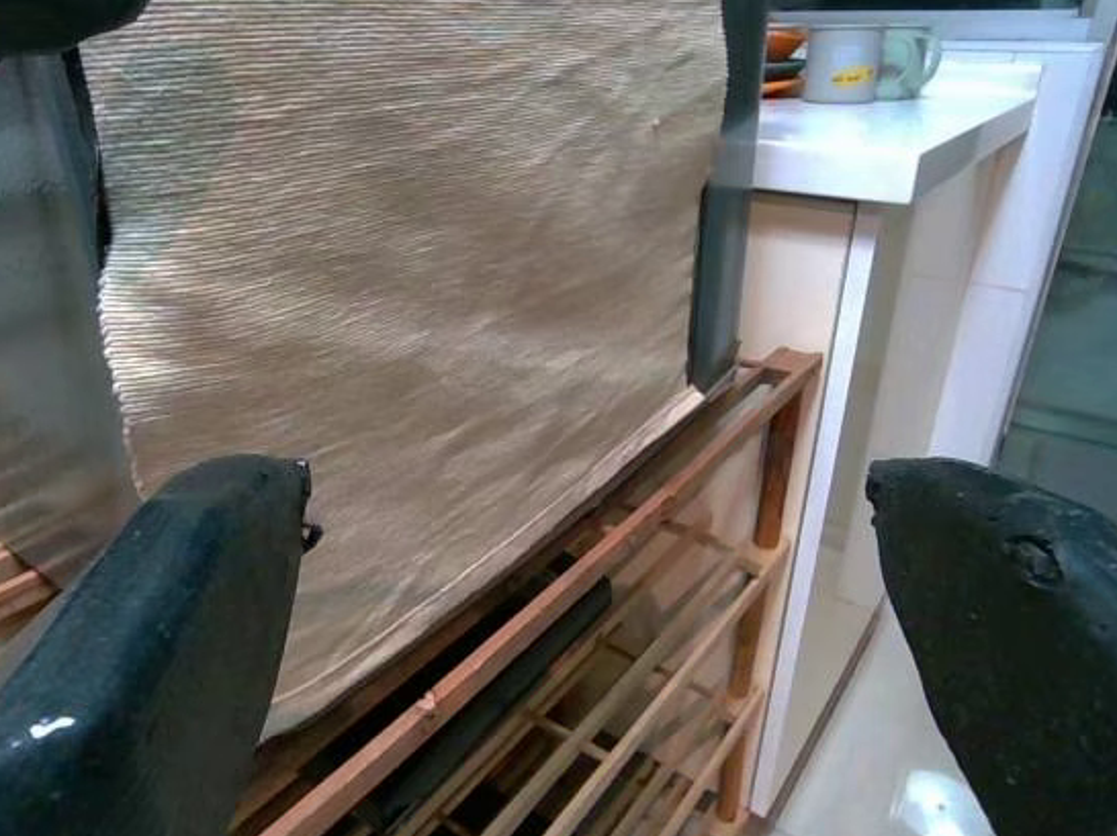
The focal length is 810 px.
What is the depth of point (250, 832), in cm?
27.7
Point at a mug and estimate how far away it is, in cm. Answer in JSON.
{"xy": [913, 52], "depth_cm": 88.8}
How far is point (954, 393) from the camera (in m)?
1.007
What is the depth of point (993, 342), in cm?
97.7
